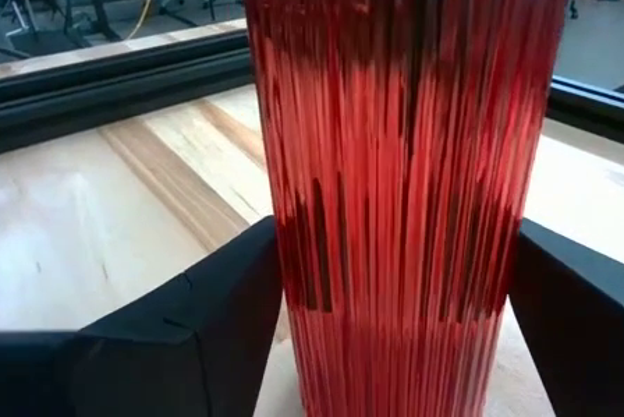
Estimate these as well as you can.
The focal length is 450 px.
Q1. The gripper tips — how far from the red ribbed vase? Answer in a sentence.
A1. The distance from the fingertips to the red ribbed vase is 4.5 cm.

